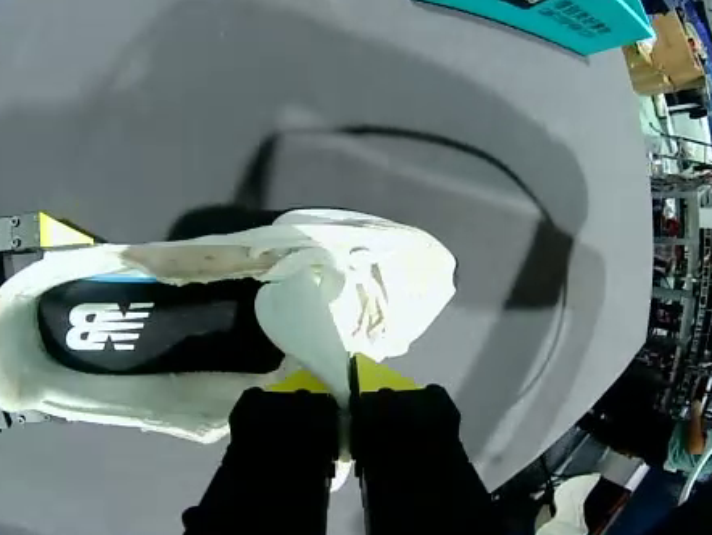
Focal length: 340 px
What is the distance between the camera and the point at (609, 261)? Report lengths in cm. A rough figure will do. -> 44 cm.
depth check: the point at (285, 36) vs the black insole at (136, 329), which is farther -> The point at (285, 36).
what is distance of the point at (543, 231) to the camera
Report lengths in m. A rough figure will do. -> 0.35 m.
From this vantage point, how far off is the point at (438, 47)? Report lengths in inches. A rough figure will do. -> 10 in.
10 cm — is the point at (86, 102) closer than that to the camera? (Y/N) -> N.
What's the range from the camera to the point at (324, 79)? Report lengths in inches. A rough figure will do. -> 9 in.
